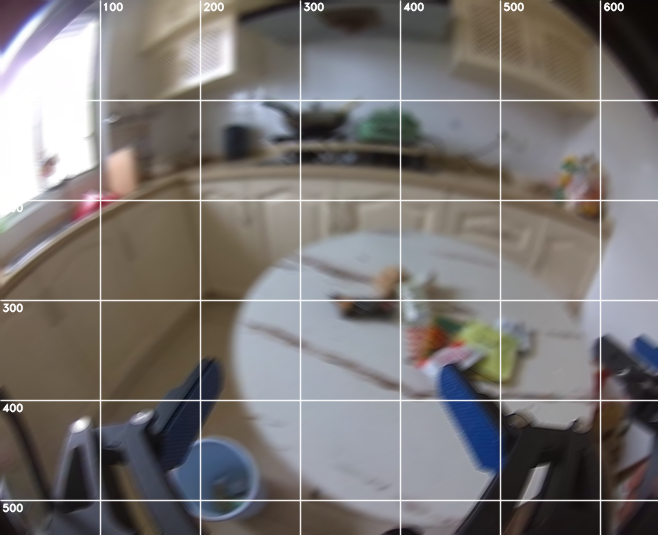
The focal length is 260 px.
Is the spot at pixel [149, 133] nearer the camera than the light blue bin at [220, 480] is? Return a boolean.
False
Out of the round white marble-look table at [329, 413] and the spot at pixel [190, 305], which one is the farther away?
The spot at pixel [190, 305].
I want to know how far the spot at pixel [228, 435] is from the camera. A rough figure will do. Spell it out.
Seventy-two centimetres.
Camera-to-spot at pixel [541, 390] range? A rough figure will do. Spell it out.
Sixteen centimetres.
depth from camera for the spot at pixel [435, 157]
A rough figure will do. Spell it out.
One hundred twenty-three centimetres.
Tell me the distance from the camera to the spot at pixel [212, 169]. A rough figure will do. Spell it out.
One hundred eleven centimetres.
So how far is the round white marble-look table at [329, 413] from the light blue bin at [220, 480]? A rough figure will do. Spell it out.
Seventy centimetres.
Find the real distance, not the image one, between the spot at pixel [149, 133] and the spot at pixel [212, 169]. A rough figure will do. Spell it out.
Eighty-two centimetres.
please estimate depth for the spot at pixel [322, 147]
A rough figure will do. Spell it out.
One hundred four centimetres.
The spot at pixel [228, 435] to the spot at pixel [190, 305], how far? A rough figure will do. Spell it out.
Eighty centimetres.
